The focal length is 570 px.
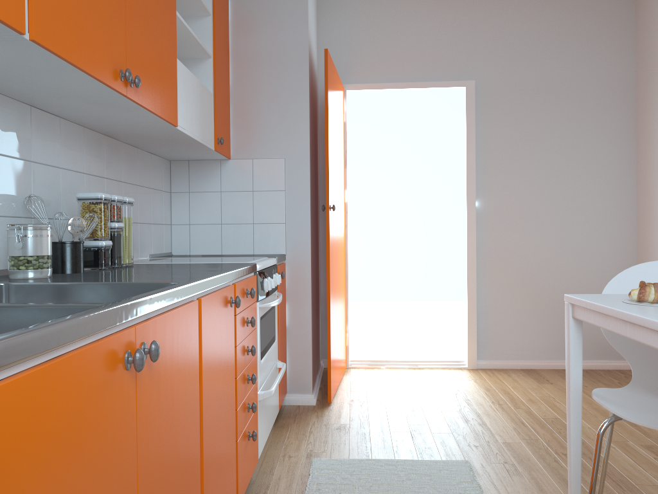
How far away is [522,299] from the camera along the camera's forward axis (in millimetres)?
4074

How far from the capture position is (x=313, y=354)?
337 cm

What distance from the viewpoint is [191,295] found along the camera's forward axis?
137cm

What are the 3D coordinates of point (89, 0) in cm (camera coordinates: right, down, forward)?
(-60, -64, 153)

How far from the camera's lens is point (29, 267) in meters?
1.54

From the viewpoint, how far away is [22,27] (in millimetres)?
1217

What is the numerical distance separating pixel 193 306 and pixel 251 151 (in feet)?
6.60

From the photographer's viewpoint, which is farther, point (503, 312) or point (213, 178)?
point (503, 312)

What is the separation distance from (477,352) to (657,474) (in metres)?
1.83

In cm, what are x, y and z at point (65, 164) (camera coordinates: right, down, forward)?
(-91, -28, 210)

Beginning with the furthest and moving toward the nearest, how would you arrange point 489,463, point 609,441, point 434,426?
1. point 434,426
2. point 489,463
3. point 609,441

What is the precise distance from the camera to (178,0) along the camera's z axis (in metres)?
2.71

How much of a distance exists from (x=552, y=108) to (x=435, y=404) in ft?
7.44

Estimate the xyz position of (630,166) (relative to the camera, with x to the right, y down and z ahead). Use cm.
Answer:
(224, -52, 401)

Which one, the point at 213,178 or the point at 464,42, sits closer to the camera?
the point at 213,178

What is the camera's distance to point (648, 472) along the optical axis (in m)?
2.30

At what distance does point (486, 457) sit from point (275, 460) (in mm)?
914

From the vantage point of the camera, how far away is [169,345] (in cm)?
120

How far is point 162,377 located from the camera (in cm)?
116

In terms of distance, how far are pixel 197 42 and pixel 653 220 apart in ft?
10.3

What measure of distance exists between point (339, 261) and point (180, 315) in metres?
2.49

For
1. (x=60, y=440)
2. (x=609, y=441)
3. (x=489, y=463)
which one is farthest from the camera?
(x=489, y=463)
